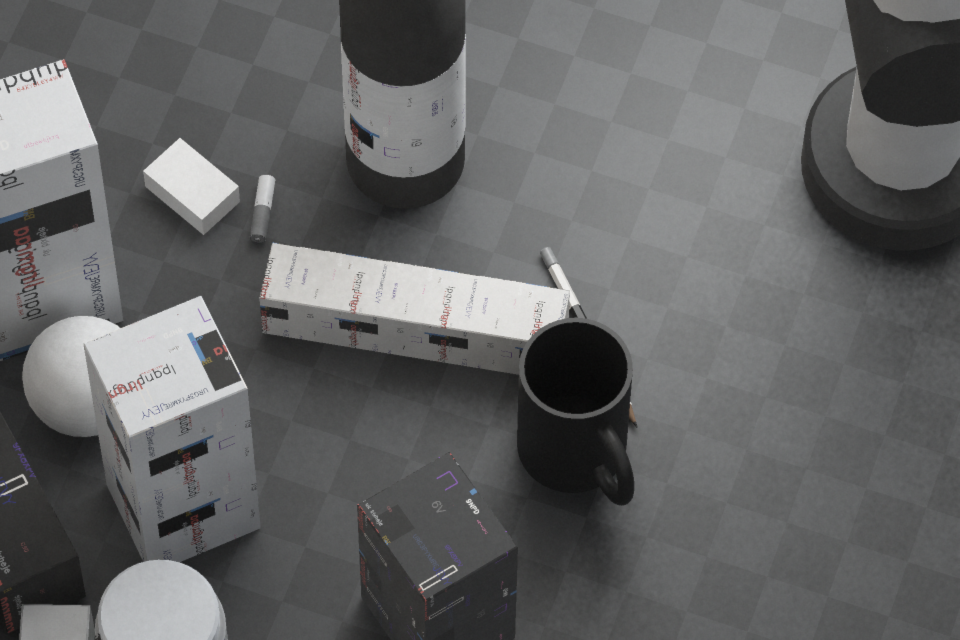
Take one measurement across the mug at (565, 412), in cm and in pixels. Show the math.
Actual size: about 6.6 cm
Endpoints: (518, 413), (628, 411)
Size in pixels = sqrt((628 - 518)^2 + (413 - 411)^2) = 110 px
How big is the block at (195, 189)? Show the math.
Actual size: about 5.6 cm
Endpoints: (158, 158), (225, 214)
Size in pixels = sqrt((225 - 158)^2 + (214 - 158)^2) = 87 px
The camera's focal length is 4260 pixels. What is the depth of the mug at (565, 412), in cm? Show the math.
Distance from the camera = focal length * actual size / size in pixels = 4260 * 6.6 / 110 = 255.6 cm
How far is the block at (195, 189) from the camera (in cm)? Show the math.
Distance from the camera = focal length * actual size / size in pixels = 4260 * 5.6 / 87 = 274.2 cm
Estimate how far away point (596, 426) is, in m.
2.532
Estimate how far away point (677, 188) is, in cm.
270.8
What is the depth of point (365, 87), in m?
2.583
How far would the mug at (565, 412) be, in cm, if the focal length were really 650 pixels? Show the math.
Distance from the camera = focal length * actual size / size in pixels = 650 * 6.6 / 110 = 39.0 cm
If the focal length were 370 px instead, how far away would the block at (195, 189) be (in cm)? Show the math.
Distance from the camera = focal length * actual size / size in pixels = 370 * 5.6 / 87 = 23.8 cm
